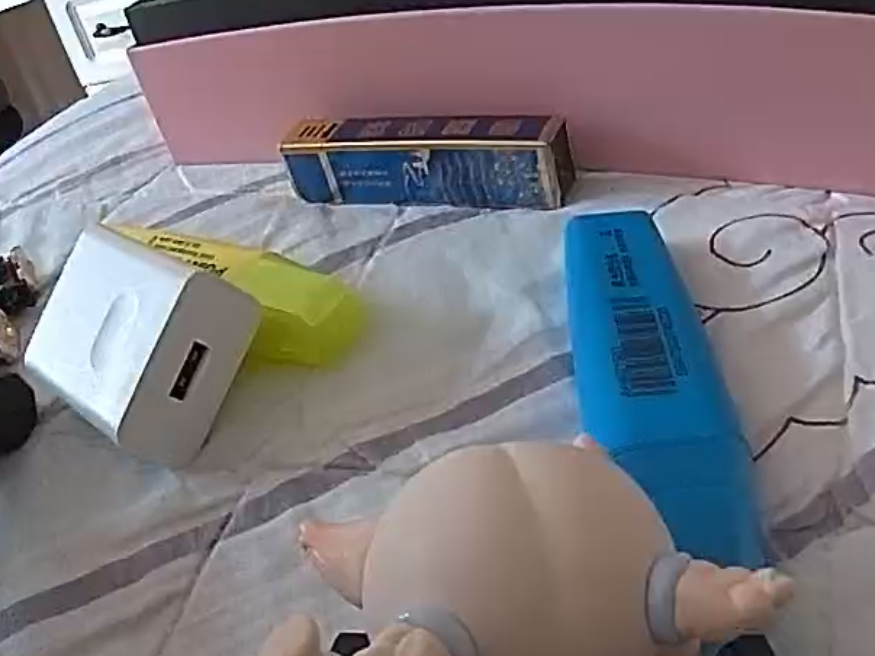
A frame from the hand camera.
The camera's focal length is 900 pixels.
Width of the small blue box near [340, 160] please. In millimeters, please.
24 millimeters
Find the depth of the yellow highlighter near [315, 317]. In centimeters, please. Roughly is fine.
18 centimeters
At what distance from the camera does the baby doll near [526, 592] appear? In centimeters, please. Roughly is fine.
10 centimeters
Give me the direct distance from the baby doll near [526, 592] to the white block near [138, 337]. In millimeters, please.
111 millimeters
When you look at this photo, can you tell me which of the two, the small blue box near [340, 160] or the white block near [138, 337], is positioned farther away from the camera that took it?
the small blue box
